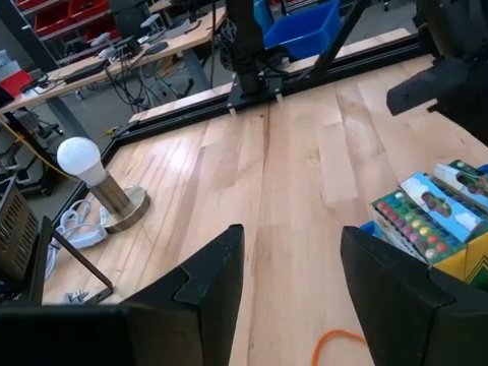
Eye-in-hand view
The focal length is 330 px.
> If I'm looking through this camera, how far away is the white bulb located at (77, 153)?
48.0 centimetres
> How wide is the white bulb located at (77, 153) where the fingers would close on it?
7.6 centimetres
